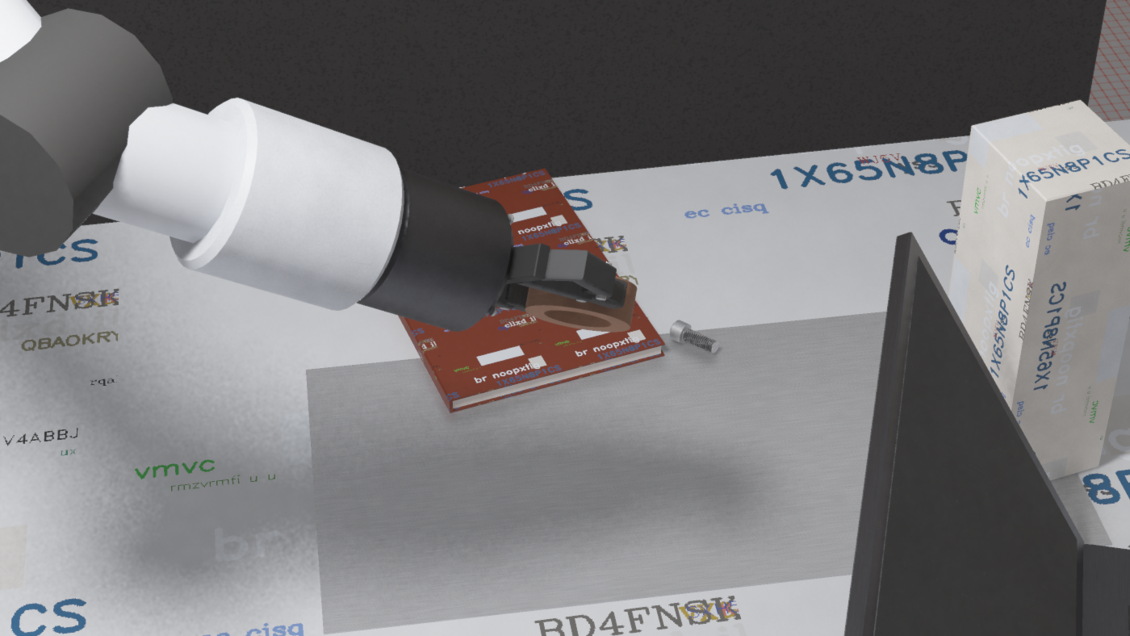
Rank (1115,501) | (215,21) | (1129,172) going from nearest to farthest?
(1129,172)
(1115,501)
(215,21)

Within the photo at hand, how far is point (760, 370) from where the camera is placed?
118.6 centimetres

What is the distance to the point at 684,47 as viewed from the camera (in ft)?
5.165

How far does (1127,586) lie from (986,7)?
26.82 inches

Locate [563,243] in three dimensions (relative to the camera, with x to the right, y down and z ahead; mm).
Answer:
(-1, -47, 1268)

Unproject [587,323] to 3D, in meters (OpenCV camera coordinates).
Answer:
(0.011, 0.002, 0.965)

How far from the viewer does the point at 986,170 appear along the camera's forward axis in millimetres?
1025

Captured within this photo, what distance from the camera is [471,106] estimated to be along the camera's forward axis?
1577 millimetres

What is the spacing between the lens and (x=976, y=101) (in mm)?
1651

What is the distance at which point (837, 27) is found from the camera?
158.5cm

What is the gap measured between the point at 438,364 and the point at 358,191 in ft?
1.128

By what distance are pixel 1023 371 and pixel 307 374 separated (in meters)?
0.412

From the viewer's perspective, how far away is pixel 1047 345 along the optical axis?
3.414ft

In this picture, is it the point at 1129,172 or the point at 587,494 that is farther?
the point at 587,494

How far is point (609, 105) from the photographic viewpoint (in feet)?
5.239

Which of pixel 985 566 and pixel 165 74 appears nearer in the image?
pixel 985 566

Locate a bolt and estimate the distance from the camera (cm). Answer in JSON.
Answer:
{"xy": [692, 336], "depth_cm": 119.7}

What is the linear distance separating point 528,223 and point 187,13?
0.363m
